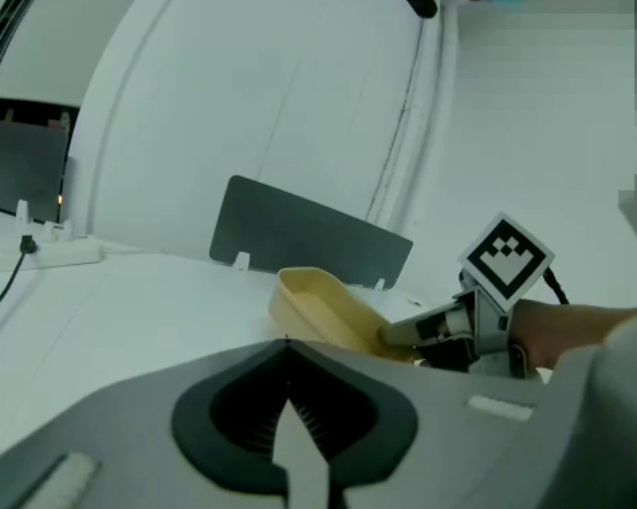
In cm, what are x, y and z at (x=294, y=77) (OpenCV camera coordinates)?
(-5.8, -57.5, 51.8)

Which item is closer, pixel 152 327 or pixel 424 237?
pixel 152 327

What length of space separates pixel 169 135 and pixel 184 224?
261mm

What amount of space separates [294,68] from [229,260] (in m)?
0.65

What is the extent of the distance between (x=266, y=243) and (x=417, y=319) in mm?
442

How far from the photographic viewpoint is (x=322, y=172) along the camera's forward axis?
69.2 cm

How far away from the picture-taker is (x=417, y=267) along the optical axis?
1026 millimetres

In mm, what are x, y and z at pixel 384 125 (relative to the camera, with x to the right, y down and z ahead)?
(295, -541, 763)

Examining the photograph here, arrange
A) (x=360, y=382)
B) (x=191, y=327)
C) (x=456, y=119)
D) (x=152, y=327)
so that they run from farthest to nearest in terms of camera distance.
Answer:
(x=456, y=119), (x=191, y=327), (x=152, y=327), (x=360, y=382)

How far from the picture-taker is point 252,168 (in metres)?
0.56

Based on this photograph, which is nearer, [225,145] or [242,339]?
[242,339]

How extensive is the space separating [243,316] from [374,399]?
0.35m

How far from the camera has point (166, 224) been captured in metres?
0.48

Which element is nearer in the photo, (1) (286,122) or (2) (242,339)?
(2) (242,339)

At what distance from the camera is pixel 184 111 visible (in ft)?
1.32

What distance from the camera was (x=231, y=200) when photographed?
1.509 feet

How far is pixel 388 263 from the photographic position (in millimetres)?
848

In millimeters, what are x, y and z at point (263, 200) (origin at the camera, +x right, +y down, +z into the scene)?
(-141, -142, 501)

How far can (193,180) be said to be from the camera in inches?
19.12

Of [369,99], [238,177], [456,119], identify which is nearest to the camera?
[238,177]

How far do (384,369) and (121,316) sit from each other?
1.124 feet

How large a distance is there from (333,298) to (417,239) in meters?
0.91

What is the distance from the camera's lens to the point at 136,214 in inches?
16.81
